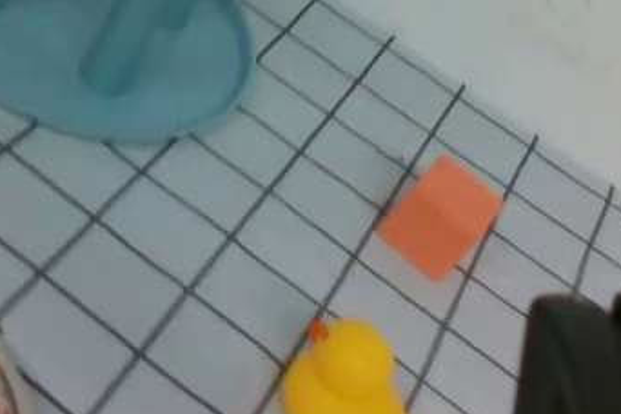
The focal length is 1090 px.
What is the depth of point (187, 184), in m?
0.481
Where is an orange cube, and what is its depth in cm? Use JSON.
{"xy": [449, 209], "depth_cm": 48.3}
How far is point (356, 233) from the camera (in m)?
0.501
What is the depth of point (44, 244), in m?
0.428
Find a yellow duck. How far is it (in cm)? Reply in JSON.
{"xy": [340, 396], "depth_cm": 40.1}
